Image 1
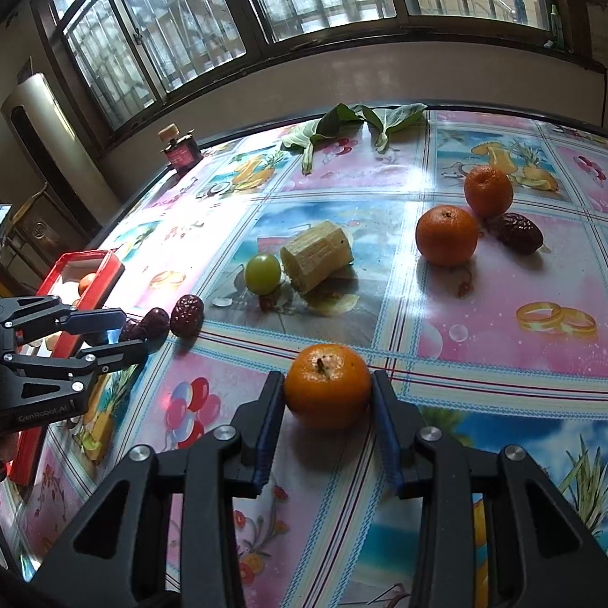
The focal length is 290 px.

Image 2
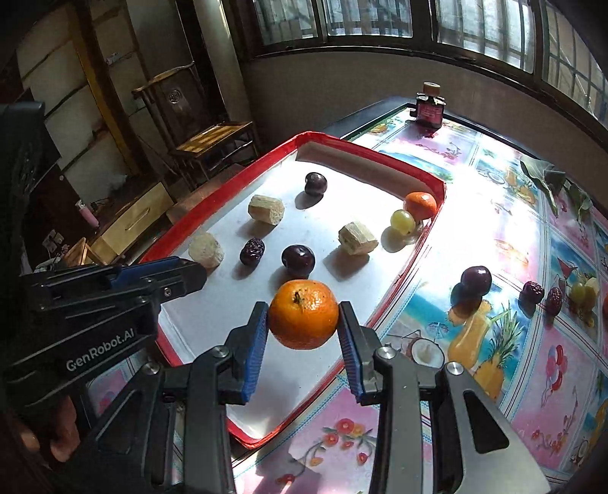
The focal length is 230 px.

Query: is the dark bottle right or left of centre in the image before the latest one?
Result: left
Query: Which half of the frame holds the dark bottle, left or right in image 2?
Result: right
